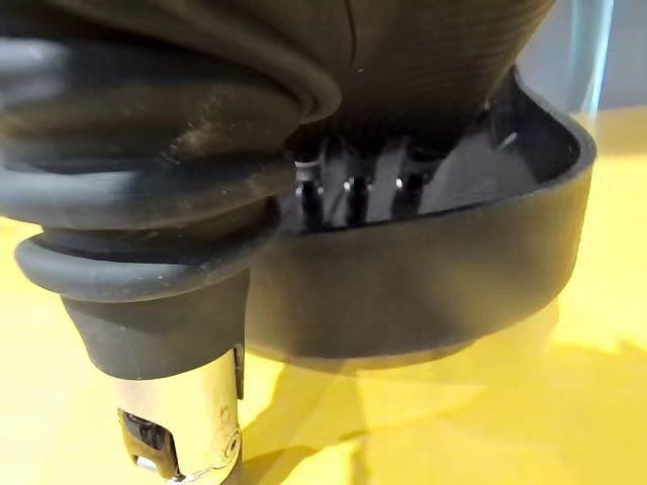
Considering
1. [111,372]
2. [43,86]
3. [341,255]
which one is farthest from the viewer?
[341,255]

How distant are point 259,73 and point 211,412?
0.223ft

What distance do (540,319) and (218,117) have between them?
0.128 m

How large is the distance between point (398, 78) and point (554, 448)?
10.2 cm

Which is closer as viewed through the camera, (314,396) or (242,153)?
(242,153)

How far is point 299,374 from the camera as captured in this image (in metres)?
0.111

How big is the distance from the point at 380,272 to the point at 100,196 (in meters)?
0.069

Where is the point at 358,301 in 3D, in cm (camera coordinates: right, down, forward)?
(1.3, 1.5, 9.6)

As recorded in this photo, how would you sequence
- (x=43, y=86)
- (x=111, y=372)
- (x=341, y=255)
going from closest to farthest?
(x=43, y=86), (x=111, y=372), (x=341, y=255)

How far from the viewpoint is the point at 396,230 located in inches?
3.16

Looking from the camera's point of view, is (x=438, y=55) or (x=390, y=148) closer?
(x=438, y=55)

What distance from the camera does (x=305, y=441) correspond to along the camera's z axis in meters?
0.093

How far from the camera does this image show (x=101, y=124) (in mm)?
40

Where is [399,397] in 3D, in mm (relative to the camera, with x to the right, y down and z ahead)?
(27, 46, 99)

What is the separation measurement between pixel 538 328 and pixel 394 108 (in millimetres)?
94

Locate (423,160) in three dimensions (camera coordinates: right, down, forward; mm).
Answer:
(41, -36, 118)

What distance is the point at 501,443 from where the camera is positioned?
0.084m

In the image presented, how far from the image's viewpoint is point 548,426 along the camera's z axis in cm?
8.5

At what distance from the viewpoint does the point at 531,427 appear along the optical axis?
0.280 feet

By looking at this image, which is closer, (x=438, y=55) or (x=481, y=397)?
(x=438, y=55)

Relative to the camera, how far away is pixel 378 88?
0.229 ft

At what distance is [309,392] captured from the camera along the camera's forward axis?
4.14 inches
